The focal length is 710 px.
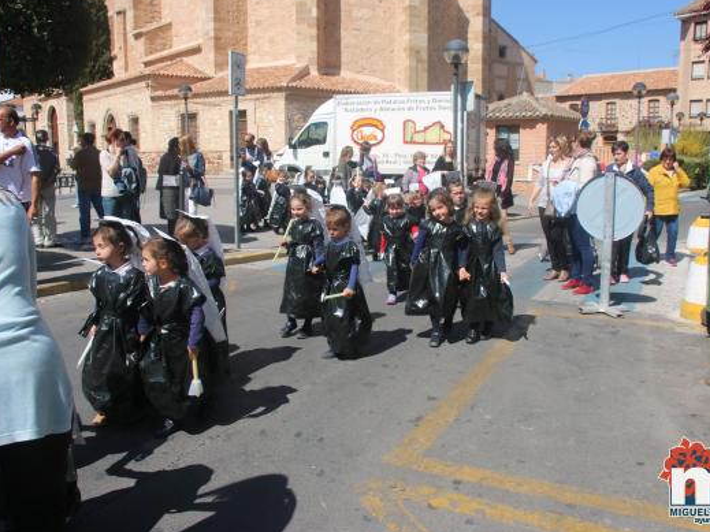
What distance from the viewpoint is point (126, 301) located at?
13.9ft

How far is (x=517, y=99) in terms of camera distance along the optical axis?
31283mm

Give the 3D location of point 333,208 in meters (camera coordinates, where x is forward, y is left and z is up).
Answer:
(6.04, 0.19, 0.49)

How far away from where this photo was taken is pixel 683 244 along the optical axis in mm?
13294

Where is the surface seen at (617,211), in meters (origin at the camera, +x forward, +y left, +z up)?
(7.20, -2.66, 0.55)

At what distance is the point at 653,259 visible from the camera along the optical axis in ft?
34.5

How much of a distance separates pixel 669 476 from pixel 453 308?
285cm

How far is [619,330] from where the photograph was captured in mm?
6907

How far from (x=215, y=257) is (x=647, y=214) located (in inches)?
262

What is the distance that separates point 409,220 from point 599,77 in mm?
68489

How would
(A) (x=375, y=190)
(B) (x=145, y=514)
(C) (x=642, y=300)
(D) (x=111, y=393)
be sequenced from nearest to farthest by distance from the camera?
(B) (x=145, y=514), (D) (x=111, y=393), (C) (x=642, y=300), (A) (x=375, y=190)

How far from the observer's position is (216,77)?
116 feet

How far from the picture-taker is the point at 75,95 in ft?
144

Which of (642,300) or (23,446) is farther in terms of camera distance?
(642,300)

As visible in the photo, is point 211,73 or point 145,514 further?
point 211,73

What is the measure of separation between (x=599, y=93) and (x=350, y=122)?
5476 cm

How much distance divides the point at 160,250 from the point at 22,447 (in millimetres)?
2181

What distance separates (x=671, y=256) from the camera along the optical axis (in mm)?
10880

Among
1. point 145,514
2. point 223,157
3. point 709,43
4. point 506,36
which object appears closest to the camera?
point 145,514

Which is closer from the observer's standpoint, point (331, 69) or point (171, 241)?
point (171, 241)

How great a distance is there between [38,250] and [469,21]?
3305 cm

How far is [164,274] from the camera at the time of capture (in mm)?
4319

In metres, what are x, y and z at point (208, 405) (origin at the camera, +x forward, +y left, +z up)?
(4.62, 0.95, -0.91)
